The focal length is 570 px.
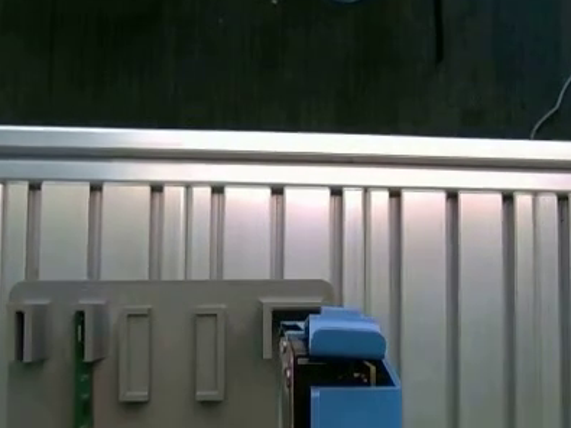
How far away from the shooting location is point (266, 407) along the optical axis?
1.162ft

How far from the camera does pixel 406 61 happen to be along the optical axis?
127.9cm

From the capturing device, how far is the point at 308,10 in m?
1.28

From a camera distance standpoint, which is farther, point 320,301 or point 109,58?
point 109,58

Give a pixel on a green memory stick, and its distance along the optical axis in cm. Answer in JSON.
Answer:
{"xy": [83, 414], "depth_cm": 33.4}

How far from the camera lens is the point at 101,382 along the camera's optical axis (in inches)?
13.87

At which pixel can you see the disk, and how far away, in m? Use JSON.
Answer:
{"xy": [351, 427], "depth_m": 0.111}

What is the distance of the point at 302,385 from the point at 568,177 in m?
0.34

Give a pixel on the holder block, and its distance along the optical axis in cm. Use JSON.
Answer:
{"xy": [169, 414], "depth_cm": 35.0}

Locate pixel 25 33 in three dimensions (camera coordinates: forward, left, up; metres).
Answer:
(1.250, 0.545, 0.375)

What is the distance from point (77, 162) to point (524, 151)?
0.990 ft

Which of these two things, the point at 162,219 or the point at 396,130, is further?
the point at 396,130

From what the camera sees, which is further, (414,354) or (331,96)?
(331,96)

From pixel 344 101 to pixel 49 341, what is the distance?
3.267 feet

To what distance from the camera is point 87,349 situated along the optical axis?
0.33 metres

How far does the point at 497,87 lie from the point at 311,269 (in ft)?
3.47

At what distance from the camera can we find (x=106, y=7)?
4.157ft

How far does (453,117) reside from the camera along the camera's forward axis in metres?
1.26

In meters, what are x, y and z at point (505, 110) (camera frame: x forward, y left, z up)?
(1.275, -0.485, 0.226)

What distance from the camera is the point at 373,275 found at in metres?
0.38
